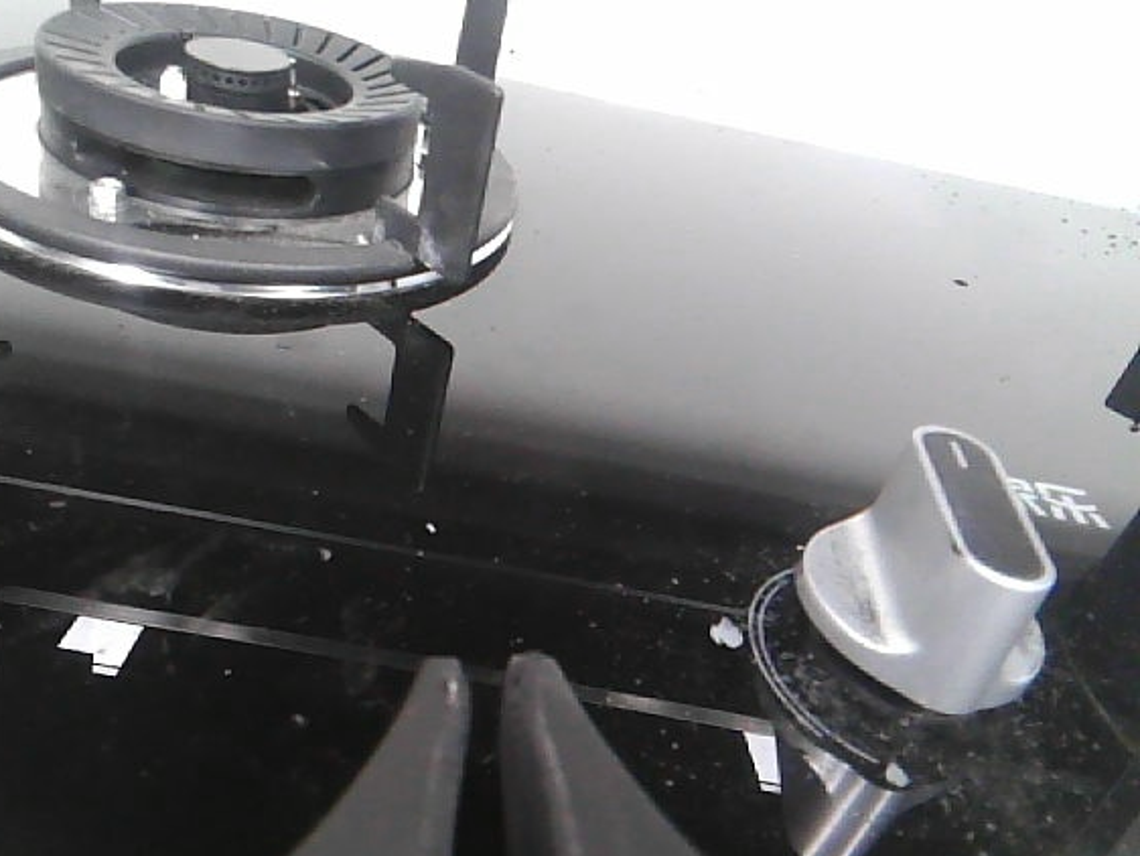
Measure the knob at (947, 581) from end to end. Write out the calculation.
Physical span ≈ 3.7 cm
Edges: (863, 670), (1021, 506)
Span in pixels = √((1021 - 863)² + (670 - 506)²) = 228 px
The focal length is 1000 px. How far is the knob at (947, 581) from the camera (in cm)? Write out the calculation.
Distance from the camera = focal length × physical span / span in pixels = 1000 × 3.7 / 228 = 16.2 cm
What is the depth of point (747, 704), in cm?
17.4
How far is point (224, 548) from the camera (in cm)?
18.8
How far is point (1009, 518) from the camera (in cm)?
16.2
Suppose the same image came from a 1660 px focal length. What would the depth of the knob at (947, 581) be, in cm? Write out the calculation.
Distance from the camera = focal length × physical span / span in pixels = 1660 × 3.7 / 228 = 26.9 cm
